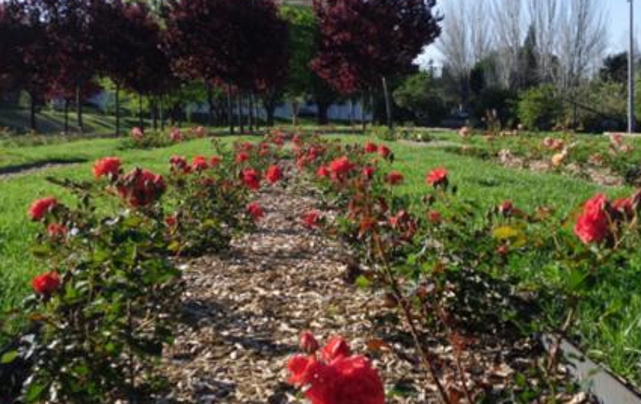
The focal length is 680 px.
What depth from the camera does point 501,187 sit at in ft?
21.4

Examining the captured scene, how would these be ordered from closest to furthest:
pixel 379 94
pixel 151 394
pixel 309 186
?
pixel 151 394, pixel 309 186, pixel 379 94

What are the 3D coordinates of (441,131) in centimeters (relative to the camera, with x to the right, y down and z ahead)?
(430, -250, 2413)

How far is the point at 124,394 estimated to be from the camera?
222 centimetres

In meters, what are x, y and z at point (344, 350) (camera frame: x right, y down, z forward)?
(0.05, 0.28, 1.28)

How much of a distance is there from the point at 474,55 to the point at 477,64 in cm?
76

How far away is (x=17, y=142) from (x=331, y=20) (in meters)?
11.5

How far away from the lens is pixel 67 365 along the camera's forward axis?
81.7 inches

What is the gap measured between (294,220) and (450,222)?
2520mm

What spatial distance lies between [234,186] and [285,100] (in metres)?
42.8

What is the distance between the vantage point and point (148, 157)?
11735 mm

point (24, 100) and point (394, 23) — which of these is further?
point (24, 100)

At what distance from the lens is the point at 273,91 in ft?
121

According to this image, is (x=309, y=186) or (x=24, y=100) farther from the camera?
(x=24, y=100)

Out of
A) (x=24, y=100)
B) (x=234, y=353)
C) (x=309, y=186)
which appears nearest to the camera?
(x=234, y=353)

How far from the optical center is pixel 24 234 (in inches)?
180

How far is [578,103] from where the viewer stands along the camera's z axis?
33317 mm

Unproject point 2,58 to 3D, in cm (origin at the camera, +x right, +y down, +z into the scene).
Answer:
(-1226, -555, 2601)

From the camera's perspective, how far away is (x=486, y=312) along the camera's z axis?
9.28 feet

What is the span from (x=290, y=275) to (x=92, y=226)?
153 cm

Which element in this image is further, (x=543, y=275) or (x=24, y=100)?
(x=24, y=100)

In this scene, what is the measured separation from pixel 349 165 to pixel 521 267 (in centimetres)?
125

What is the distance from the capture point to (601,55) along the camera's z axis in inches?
1476
